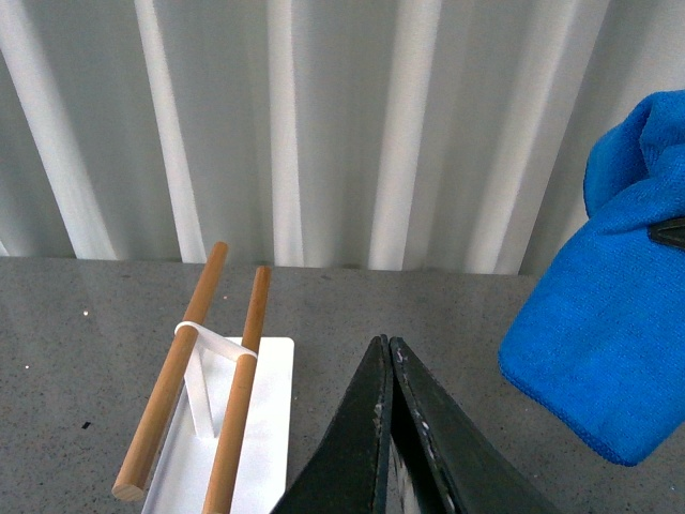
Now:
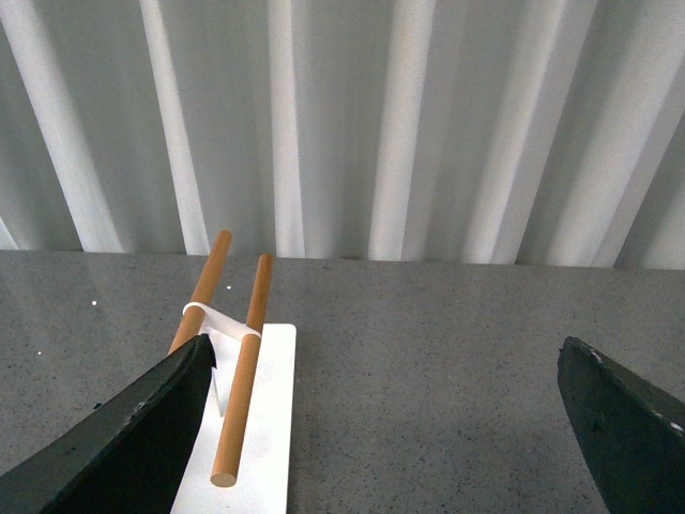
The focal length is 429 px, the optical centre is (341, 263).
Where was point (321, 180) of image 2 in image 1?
[321, 187]
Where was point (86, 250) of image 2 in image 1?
[78, 256]
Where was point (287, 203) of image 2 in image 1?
[286, 211]
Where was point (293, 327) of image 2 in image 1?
[291, 341]
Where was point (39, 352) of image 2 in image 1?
[26, 366]
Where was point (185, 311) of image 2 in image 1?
[177, 330]
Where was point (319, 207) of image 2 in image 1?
[319, 215]
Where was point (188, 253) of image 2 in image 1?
[184, 261]
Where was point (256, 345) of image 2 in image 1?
[251, 366]
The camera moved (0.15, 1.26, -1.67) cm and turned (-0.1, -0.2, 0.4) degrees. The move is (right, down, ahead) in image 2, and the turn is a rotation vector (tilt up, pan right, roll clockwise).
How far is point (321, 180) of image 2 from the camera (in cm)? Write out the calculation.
Match in image 1: (321, 187)
Lens distortion: small
Without the rotation = (321, 187) rotated by (0.1, 0.2, -0.4) degrees = (322, 186)
Disparity in y = 186 - 180 = 6 px, too small to triangulate
Depth ≈ 59.8 cm
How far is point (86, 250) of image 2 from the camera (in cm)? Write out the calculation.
Match in image 1: (78, 256)
Lens distortion: small
Without the rotation = (78, 256) rotated by (0.1, 0.2, -0.4) degrees = (80, 257)
Disparity in y = 257 - 250 = 7 px, too small to triangulate
Depth ≈ 66.4 cm
